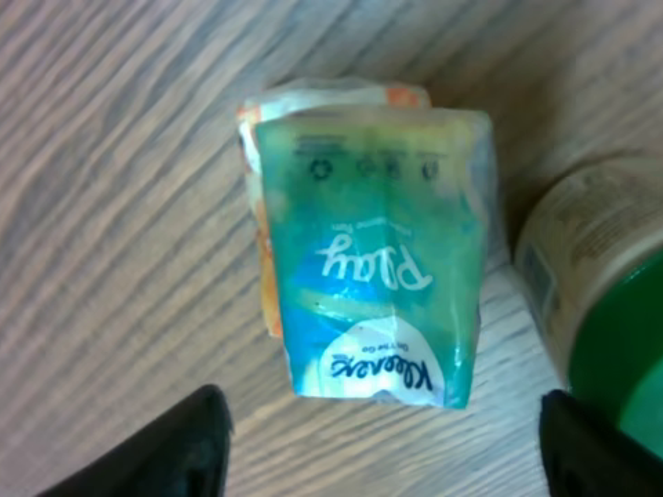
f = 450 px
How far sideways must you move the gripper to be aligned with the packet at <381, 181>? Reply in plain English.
From here, 0.1 in to the left.
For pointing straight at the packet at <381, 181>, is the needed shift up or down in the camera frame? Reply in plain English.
Up from the camera's view.
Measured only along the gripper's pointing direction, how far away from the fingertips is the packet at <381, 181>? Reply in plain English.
Approximately 0.8 in.
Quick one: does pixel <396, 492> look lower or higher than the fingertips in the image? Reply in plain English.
Pixel <396, 492> is lower in the image.
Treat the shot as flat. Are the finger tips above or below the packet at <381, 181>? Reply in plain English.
In the shot, the finger tips are below the packet at <381, 181>.
